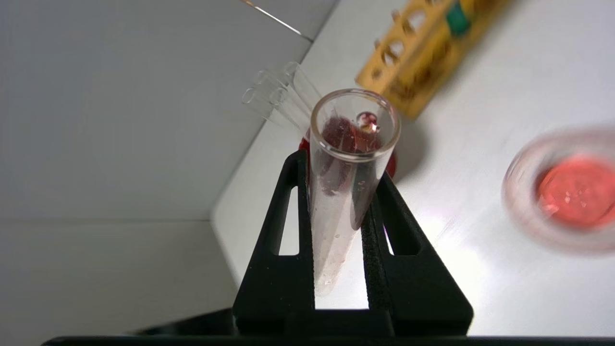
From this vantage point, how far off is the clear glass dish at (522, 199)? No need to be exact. The clear glass dish at (522, 199) is at a depth of 27 cm.
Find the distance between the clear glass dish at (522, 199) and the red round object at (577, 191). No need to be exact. distance from the clear glass dish at (522, 199) to the red round object at (577, 191) is roughly 4 cm
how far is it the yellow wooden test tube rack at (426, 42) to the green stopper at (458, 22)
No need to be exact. Measured point to point, the yellow wooden test tube rack at (426, 42) and the green stopper at (458, 22) are 4 cm apart.
